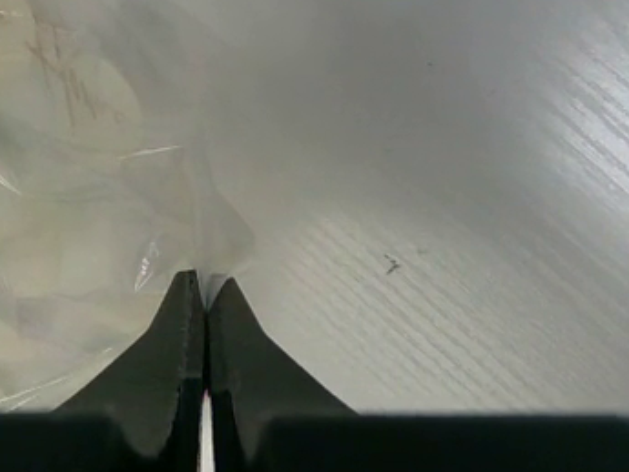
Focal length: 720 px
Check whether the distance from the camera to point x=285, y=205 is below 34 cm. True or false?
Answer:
true
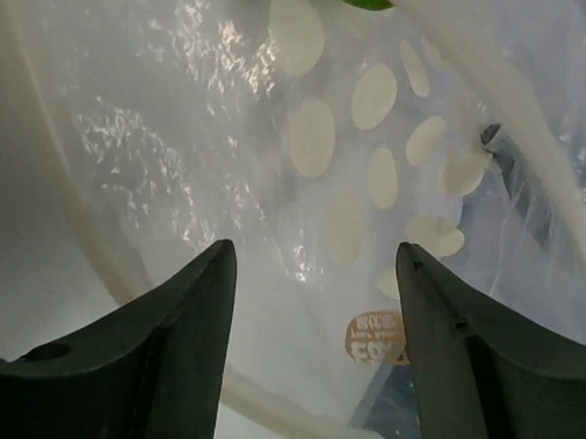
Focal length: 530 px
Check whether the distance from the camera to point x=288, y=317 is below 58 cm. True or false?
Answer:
true
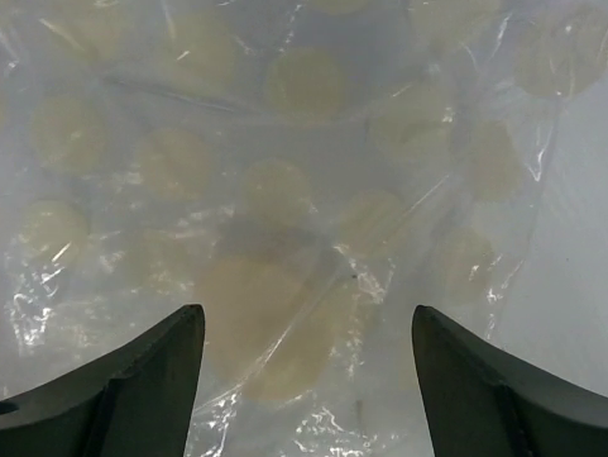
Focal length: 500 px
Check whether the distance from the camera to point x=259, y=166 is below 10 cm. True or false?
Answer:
false
